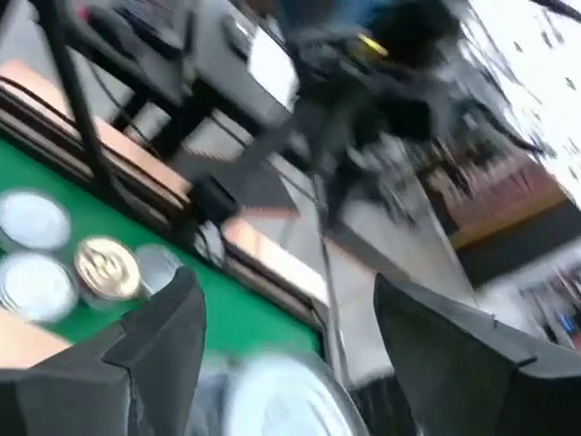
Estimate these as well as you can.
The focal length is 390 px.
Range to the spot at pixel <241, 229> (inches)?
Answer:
32.7 in.
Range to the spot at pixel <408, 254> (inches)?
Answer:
186.6 in.
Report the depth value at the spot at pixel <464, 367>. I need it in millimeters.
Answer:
70 mm.
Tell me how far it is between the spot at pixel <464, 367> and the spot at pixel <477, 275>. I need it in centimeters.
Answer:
579.2 cm.
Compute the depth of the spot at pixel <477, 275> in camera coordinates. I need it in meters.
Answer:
5.292 m.
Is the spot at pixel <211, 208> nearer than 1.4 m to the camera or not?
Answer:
Yes.
